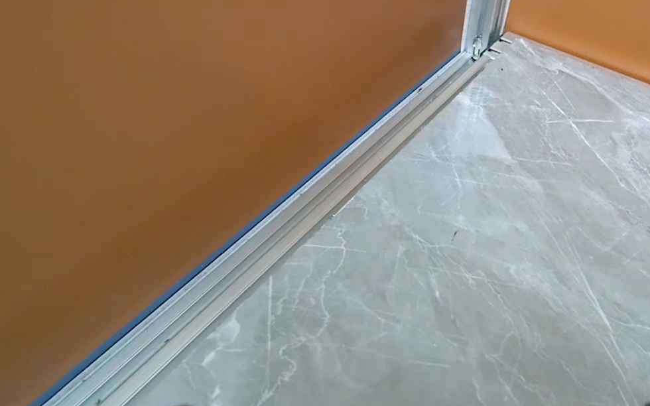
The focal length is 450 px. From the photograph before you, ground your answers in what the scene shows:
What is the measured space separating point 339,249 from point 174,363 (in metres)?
0.107

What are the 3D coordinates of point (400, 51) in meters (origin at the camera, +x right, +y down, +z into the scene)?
(0.076, -0.140, 0.427)

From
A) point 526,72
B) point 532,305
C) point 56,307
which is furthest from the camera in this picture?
point 526,72

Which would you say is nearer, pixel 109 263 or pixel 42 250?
pixel 42 250

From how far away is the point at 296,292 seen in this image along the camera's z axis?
282mm

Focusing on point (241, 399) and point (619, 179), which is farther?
point (619, 179)

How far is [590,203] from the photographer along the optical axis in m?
0.305

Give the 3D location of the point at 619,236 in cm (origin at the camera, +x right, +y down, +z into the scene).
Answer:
(20.8, 2.3, 28.2)

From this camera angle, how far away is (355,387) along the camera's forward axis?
24.0cm

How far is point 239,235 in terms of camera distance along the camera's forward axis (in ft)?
1.188

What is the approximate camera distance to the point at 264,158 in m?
0.350

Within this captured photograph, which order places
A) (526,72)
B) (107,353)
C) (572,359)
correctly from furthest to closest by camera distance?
1. (526,72)
2. (107,353)
3. (572,359)

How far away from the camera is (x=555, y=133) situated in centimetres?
35.8

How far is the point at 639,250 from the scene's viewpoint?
0.896 ft

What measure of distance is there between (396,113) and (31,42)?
296 millimetres

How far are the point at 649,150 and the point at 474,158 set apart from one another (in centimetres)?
15.8

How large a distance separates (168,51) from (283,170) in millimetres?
136

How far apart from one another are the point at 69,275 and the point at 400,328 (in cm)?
18.1

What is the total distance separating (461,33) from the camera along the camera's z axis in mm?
513

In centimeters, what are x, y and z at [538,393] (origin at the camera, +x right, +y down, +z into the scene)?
(11.4, 9.5, 22.5)

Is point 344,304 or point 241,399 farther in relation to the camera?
point 344,304

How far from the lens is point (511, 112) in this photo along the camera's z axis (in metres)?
0.380

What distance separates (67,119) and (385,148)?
21.4 centimetres
